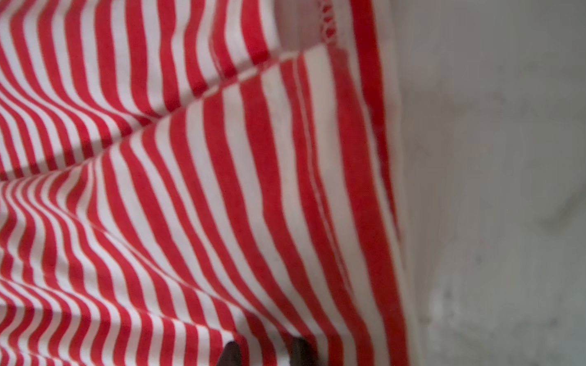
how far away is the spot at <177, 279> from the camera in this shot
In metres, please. It's roughly 0.096 metres from the lens.
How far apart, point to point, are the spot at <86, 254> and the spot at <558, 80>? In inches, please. About 5.9 inches.
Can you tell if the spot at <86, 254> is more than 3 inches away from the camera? yes
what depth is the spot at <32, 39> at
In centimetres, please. Roughly 8.1 centimetres from the viewpoint.
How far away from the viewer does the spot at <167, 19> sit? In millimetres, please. Somewhere near 74 millimetres.
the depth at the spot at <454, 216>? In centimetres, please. Roughly 7.7 centimetres.
